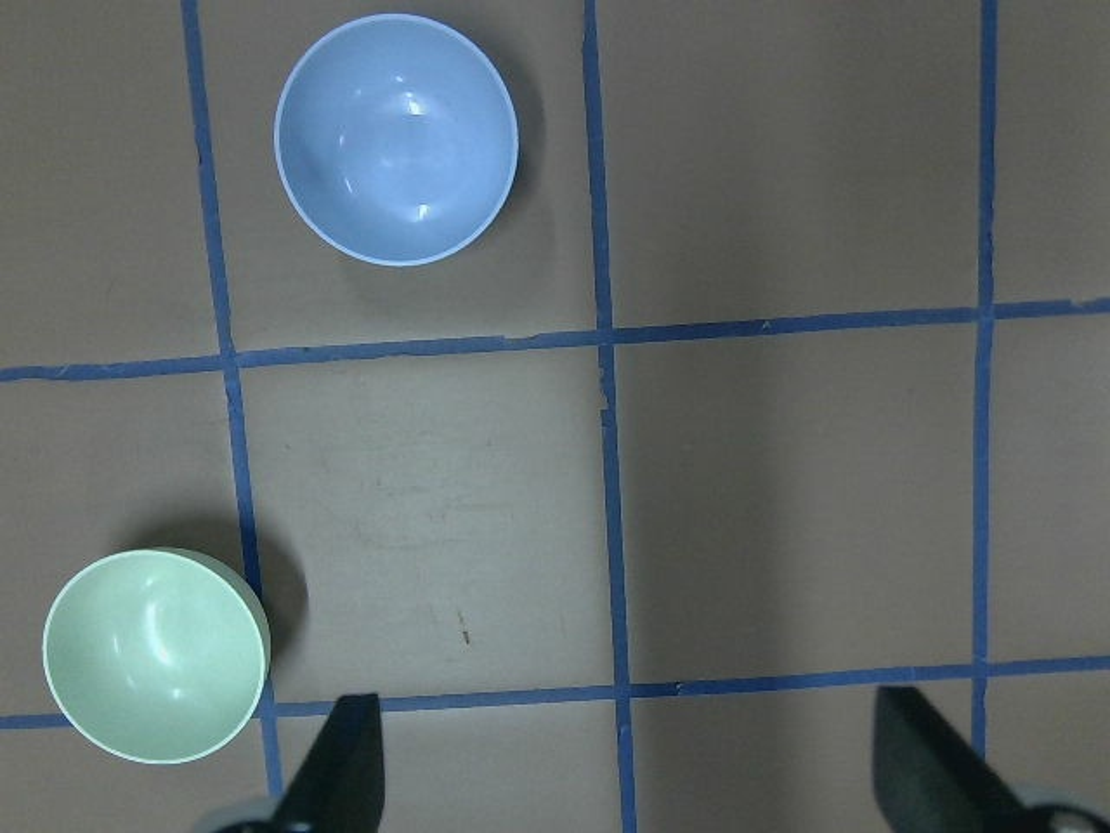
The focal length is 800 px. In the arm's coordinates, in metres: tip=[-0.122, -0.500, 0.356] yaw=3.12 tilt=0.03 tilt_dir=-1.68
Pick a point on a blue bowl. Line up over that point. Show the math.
Blue bowl: at (394, 139)
Where the gripper would land: (582, 459)
Offset right in the image ≈ -0.109 m
Offset up in the image ≈ 0.201 m
Image right, in the arm's axes = (cos(yaw), sin(yaw)) = (cos(3.12), sin(3.12)) = (-1.000, 0.022)
Image up, in the arm's axes = (-sin(yaw), cos(yaw)) = (-0.022, -1.000)
Move = offset right * image right + offset up * image up = -0.109 * (-1.000, 0.022) + 0.201 * (-0.022, -1.000) = (0.105, -0.203) m
New position = tip + move = (-0.122, -0.500) + (0.105, -0.203) = (-0.017, -0.703) m
Distance to move = sqrt(0.105^2 + (-0.203)^2) = 0.229 m
Already lined up (within 0.02 m)? 0.229 >= 0.02, so no
